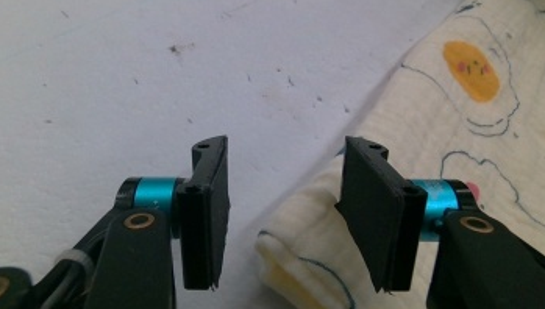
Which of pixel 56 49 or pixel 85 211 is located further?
pixel 56 49

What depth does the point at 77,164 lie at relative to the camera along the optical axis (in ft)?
0.401

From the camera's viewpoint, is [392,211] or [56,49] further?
[56,49]

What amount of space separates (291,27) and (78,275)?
170 millimetres

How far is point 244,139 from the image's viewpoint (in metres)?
0.145

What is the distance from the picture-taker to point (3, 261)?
0.100m

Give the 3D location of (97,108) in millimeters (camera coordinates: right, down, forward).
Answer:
(-73, -19, 136)

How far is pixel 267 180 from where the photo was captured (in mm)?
137

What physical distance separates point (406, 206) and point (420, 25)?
191 millimetres

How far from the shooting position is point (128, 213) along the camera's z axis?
0.070 m

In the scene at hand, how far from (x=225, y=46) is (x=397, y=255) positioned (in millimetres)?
136

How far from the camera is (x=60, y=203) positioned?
4.47 inches

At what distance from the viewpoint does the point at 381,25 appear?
0.213m

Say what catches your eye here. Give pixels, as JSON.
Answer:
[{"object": "folded cloth", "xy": [484, 117]}]

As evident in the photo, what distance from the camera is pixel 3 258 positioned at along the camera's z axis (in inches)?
3.97

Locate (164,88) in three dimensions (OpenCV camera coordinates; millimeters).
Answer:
(-49, -30, 150)

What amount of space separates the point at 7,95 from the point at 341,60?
15.8 cm

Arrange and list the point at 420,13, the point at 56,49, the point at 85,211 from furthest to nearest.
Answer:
the point at 420,13
the point at 56,49
the point at 85,211
